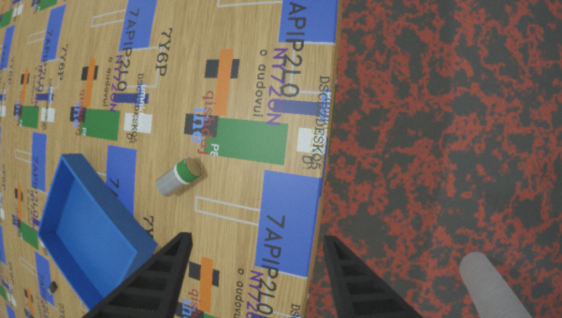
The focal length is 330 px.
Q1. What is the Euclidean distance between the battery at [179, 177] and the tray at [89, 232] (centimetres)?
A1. 22.4 cm

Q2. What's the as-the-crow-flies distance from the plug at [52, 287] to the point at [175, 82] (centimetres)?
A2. 46.7 cm

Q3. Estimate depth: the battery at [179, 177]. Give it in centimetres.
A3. 34.2 cm

